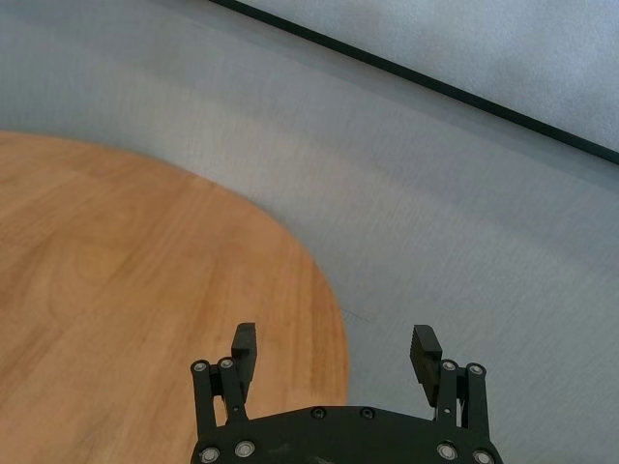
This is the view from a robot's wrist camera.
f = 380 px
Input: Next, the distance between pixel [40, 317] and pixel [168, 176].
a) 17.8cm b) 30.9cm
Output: b) 30.9cm
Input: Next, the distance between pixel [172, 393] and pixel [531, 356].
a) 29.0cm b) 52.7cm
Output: b) 52.7cm
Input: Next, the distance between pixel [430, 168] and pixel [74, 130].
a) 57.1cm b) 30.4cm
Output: a) 57.1cm
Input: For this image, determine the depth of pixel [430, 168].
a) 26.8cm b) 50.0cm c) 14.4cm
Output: b) 50.0cm
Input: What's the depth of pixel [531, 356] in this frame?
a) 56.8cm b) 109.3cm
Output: a) 56.8cm
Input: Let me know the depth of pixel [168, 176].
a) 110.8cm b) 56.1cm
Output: b) 56.1cm
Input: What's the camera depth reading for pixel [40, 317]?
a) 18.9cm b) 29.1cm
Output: b) 29.1cm
